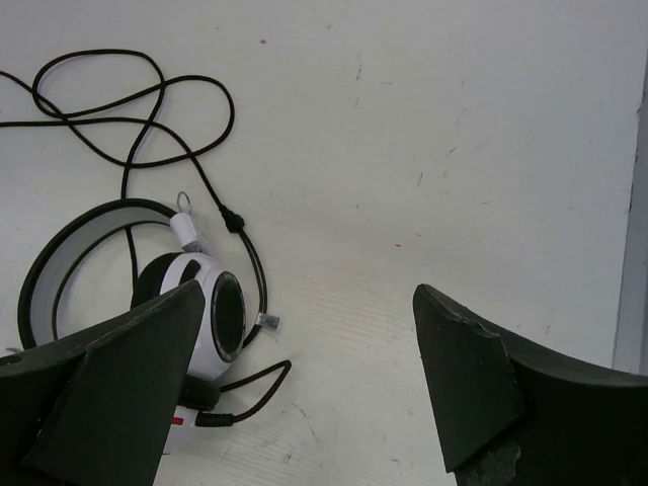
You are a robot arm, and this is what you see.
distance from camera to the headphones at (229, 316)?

288 mm

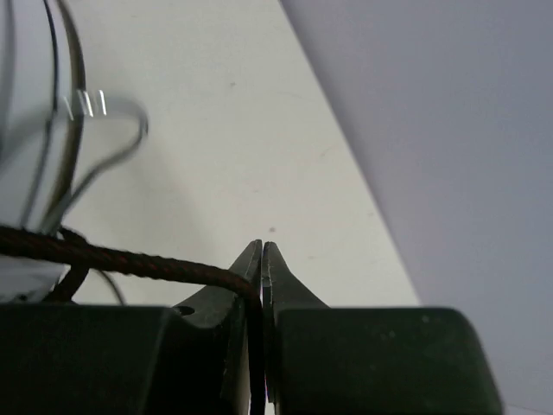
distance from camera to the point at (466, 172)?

460 mm

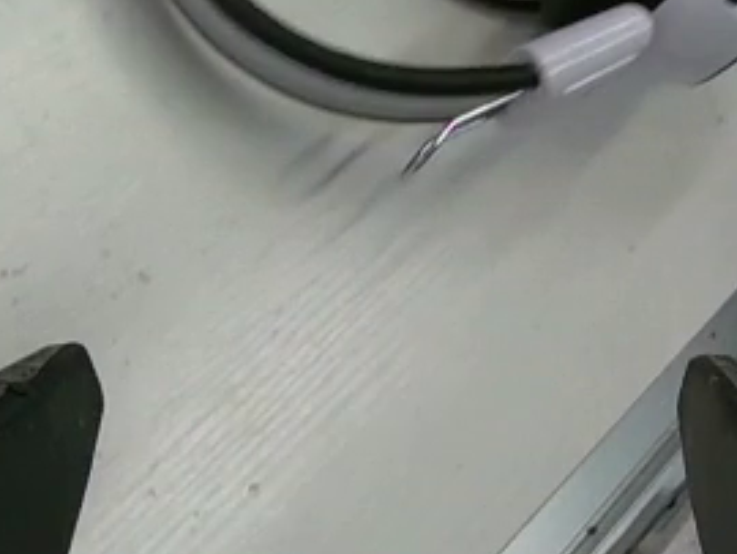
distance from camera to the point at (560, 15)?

299 mm

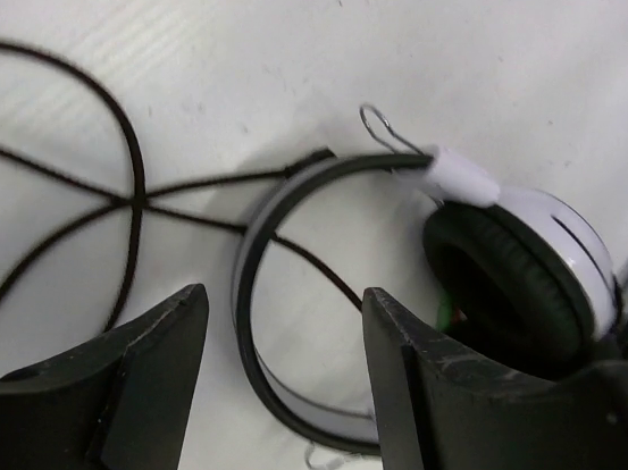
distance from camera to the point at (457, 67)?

259 mm

